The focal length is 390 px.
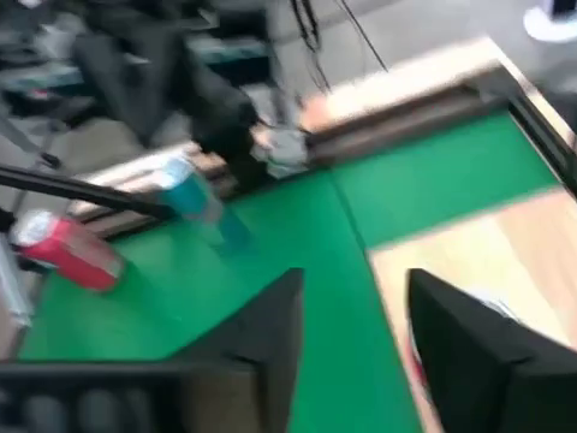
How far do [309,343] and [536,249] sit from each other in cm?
23.5

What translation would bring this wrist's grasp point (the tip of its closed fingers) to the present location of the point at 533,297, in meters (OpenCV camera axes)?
(0.181, 0.048, 0.193)

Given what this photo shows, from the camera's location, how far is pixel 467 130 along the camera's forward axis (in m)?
0.493

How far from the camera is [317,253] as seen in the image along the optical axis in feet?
1.528

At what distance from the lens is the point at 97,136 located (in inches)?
102.09

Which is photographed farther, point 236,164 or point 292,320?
point 236,164

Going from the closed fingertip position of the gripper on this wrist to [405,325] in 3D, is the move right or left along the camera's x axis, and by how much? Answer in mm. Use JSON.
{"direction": "right", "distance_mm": 82}

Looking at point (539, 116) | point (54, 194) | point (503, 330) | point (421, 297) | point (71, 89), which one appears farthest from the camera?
point (54, 194)

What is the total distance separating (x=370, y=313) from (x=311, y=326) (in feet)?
0.211

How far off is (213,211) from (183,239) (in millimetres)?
114

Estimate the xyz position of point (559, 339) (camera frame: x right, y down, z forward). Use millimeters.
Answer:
(205, 93, 275)

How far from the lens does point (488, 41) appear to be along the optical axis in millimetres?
575

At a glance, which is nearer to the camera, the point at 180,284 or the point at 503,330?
the point at 503,330

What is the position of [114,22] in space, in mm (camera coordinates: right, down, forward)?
(-113, -127, 263)

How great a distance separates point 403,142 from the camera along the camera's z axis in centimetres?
52.1

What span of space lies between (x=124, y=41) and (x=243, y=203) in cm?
31.6

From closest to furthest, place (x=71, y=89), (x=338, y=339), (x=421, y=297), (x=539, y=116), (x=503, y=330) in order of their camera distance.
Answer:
(x=503, y=330)
(x=421, y=297)
(x=71, y=89)
(x=338, y=339)
(x=539, y=116)

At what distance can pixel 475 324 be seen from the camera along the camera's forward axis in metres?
0.069

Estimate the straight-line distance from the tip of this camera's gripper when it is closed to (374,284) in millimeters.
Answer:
320

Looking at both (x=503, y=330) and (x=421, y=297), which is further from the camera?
(x=421, y=297)

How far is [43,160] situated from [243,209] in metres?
2.514

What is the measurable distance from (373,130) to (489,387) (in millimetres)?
512

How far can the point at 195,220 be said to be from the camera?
473 mm

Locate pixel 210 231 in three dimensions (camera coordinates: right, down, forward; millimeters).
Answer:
(-95, 19, 493)

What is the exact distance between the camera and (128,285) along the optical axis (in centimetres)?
55.0

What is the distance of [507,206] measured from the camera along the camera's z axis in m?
0.359

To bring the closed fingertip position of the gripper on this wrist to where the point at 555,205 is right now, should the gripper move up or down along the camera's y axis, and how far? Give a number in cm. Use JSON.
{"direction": "up", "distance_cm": 3.0}
